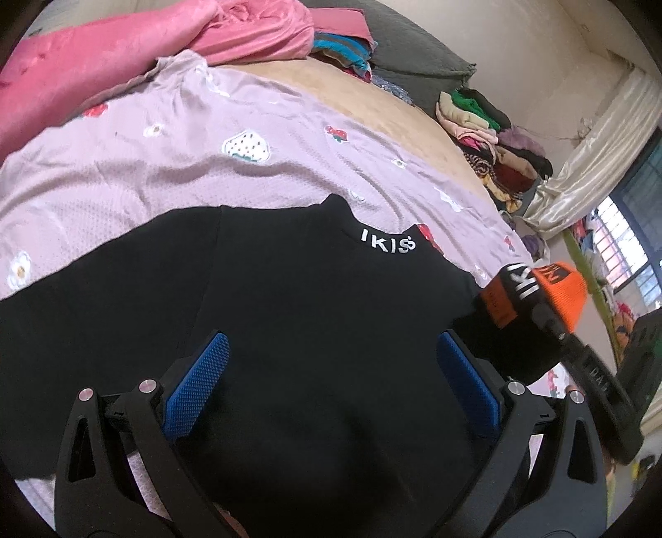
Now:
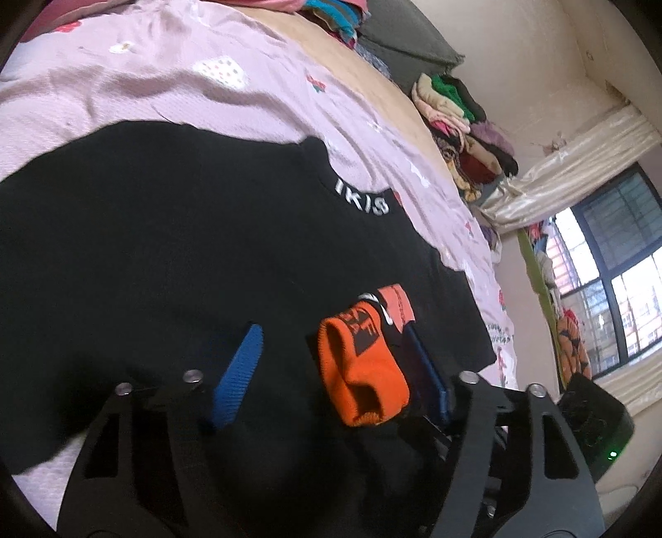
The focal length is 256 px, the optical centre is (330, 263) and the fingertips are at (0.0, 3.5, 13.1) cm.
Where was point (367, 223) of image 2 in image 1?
[394, 263]
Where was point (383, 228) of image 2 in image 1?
[412, 264]
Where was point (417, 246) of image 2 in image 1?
[449, 274]
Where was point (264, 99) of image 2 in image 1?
[287, 167]
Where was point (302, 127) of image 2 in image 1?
[325, 184]
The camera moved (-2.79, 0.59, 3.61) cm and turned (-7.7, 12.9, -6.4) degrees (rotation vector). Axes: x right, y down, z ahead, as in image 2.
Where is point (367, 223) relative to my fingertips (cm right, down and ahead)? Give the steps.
In image 1: (394, 263)
Lens distortion: small
Without the rotation = (394, 263) rotated by (7.7, -12.9, 6.4) degrees = (337, 233)
Parallax in x = 337 - 367 = -30 px
Pixels from centre = 337 - 330 = 7 px
Depth = (focal length * move right - pixels from centre * move ahead) / parallax = (256 * (-2.79) - 7 * 3.61) / (-30) = (-714.24 - 25.27) / (-30) = -739.51 / (-30) = 24.7 cm
Right of the camera ~ 3.6 cm
Down from the camera ~ -4.0 cm
From the fingertips = (right, down, depth) - fingertips = (3.6, -4.0, 24.7) - (0.0, 3.5, 13.1) = (3.6, -7.5, 11.6) cm
Would the fingertips close on that exact spot? no
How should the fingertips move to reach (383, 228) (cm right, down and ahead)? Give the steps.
In image 1: (412, 264)
Lens distortion: small
Without the rotation = (412, 264) rotated by (7.7, -12.9, 6.4) degrees = (353, 236)
Parallax in x = 353 - 383 = -30 px
Pixels from centre = 353 - 330 = 23 px
Depth = (focal length * move right - pixels from centre * move ahead) / parallax = (256 * (-2.79) - 23 * 3.61) / (-30) = (-714.24 - 83.03) / (-30) = -797.27 / (-30) = 26.6 cm
Right of the camera ~ 5.6 cm
Down from the camera ~ -3.8 cm
From the fingertips = (right, down, depth) - fingertips = (5.6, -3.8, 26.6) - (0.0, 3.5, 13.1) = (5.6, -7.3, 13.5) cm
Would the fingertips close on that exact spot? no
